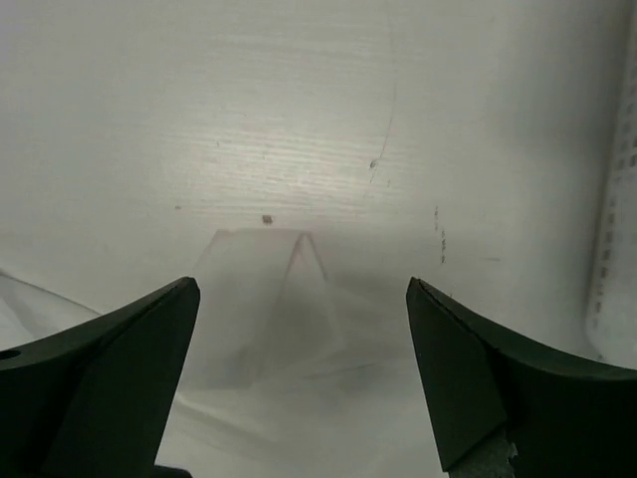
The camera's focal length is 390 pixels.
In the real scene, the spot at (556, 28) and the spot at (178, 291) are separated by 27.4cm, point to point.
Comparing how far the spot at (178, 291) and the spot at (0, 346) are from the camera, the farther is the spot at (0, 346).
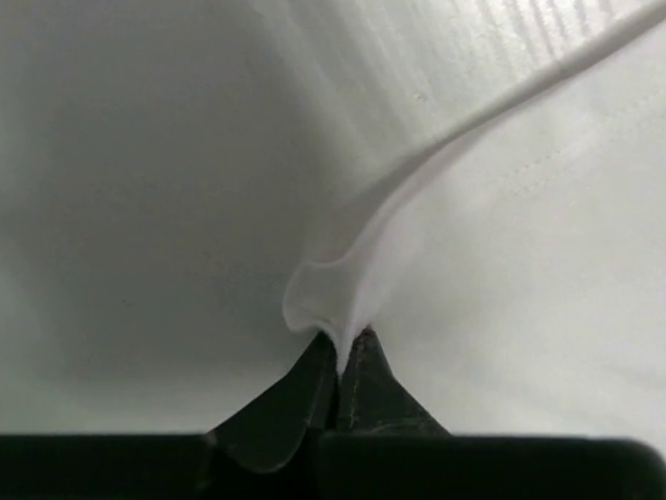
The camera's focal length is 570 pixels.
In the real scene, the spot at (288, 359) and the spot at (305, 195) are separated by 5.0cm, point to point.
